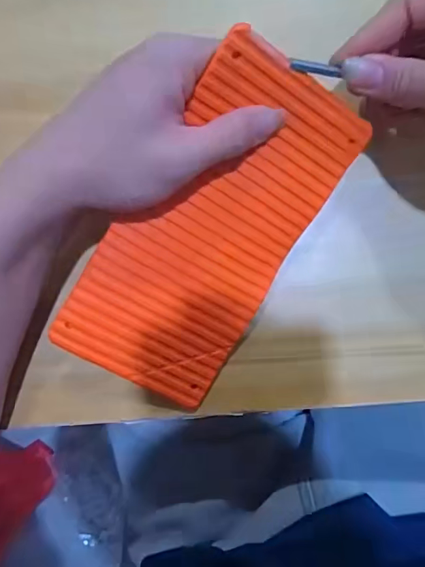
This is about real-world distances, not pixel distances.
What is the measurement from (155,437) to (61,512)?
803 mm

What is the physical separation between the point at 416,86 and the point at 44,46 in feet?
0.96

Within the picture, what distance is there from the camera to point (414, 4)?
198mm

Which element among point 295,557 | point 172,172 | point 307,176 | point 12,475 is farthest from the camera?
point 12,475

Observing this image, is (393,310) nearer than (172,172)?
No

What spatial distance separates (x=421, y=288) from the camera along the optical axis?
26.6cm

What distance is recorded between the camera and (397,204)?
26.3 centimetres

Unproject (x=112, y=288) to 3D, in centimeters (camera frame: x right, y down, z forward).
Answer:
(-5.6, 0.3, 24.4)

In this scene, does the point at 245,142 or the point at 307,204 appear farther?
the point at 307,204

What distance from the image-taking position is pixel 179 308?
0.25 meters

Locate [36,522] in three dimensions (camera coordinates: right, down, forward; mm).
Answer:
(-379, 512, 969)

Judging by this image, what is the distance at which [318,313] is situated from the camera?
10.94 inches

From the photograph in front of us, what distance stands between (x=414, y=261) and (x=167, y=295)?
153mm

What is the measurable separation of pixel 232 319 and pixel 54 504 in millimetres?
938

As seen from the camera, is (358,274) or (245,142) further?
(358,274)

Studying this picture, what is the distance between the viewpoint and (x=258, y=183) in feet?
0.79

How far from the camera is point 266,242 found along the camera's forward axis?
0.25 meters

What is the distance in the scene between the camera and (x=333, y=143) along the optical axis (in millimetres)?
236

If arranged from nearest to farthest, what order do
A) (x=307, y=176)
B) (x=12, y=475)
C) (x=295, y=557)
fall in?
(x=307, y=176) → (x=295, y=557) → (x=12, y=475)

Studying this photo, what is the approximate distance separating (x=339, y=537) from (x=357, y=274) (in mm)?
187

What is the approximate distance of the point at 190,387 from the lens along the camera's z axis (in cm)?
26.5

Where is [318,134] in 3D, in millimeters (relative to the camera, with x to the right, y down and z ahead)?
(59, -82, 233)

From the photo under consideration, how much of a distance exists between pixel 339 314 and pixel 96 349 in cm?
15.1
